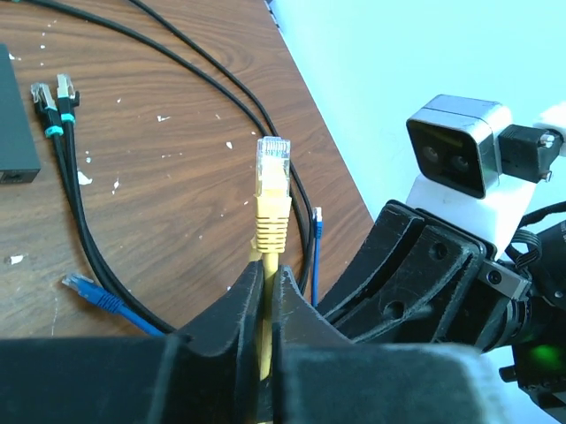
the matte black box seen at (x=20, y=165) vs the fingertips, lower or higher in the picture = higher
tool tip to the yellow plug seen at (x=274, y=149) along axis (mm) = 23
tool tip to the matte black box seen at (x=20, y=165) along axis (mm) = 100
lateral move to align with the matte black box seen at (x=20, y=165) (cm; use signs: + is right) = -17.4
